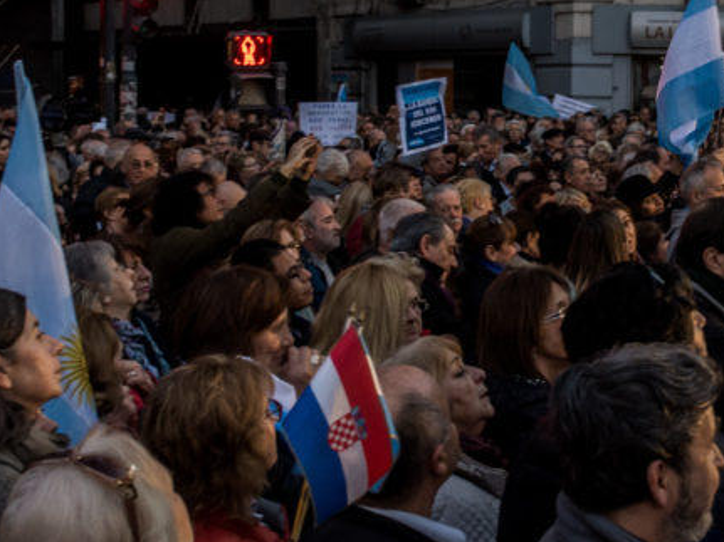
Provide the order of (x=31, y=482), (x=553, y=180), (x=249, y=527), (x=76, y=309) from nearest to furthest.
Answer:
(x=31, y=482) < (x=249, y=527) < (x=76, y=309) < (x=553, y=180)

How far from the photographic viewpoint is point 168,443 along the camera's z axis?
3.42m

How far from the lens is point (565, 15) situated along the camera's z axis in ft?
80.3

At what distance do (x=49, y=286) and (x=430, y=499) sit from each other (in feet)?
5.00

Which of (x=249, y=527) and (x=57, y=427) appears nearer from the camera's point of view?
(x=249, y=527)

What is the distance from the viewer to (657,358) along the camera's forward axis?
2780 mm

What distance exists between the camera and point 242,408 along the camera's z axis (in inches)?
135

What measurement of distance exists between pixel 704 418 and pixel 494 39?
77.0 ft

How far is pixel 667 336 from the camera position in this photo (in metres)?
3.91

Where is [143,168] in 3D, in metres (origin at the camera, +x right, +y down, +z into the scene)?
(-1.59, -0.75, 10.34)

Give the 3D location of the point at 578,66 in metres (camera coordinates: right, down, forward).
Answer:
(3.83, -3.63, 24.39)

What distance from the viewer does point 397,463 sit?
318cm

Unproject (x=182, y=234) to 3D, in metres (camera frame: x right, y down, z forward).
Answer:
(-0.87, -0.18, 6.92)

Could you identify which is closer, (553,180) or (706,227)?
(706,227)

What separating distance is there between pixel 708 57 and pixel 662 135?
24.5 inches

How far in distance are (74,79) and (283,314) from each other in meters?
28.0

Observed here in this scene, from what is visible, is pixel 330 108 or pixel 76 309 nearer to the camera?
pixel 76 309

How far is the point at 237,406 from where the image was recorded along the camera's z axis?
11.2ft

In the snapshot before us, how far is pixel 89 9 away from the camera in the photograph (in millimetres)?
40462

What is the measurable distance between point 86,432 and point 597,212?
8.50 feet

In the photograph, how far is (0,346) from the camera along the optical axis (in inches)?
141

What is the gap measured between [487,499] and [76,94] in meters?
25.2

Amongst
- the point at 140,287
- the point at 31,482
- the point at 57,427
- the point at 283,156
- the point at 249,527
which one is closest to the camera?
the point at 31,482
